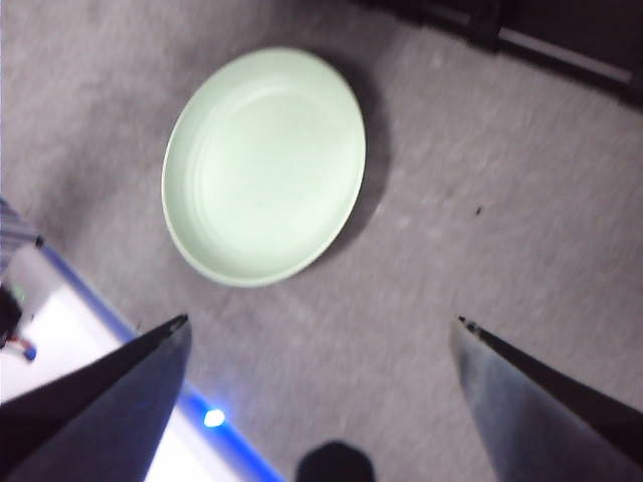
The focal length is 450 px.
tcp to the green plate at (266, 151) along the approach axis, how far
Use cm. 29.7 centimeters.
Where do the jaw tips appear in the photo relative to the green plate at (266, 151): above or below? Below.
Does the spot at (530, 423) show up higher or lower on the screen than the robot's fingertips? Lower.
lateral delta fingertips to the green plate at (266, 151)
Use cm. Left 5.6 centimeters.
